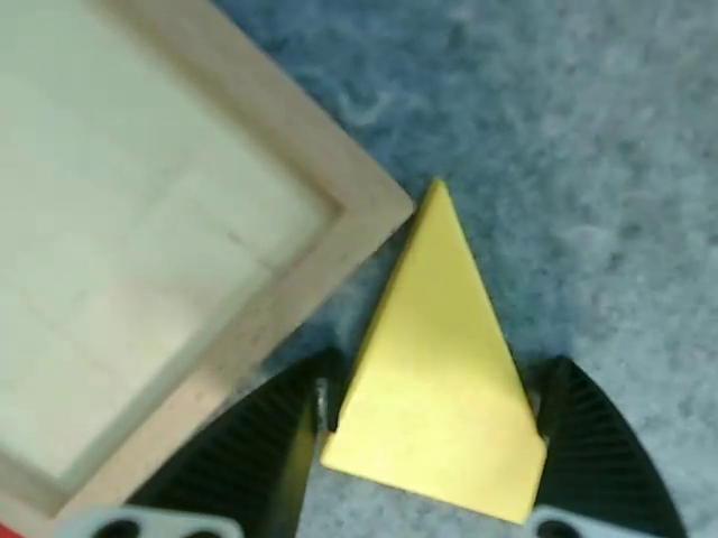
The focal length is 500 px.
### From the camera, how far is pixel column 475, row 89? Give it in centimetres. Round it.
Pixel column 475, row 89 sits about 9 centimetres away.

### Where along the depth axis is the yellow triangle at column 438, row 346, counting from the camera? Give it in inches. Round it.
4 inches.

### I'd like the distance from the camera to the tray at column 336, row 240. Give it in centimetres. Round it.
Roughly 9 centimetres from the viewpoint.

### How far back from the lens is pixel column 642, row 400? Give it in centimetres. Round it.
12 centimetres, roughly.

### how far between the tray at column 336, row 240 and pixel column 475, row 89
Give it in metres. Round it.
Somewhere around 0.04 metres.

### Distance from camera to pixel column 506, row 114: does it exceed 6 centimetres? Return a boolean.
true

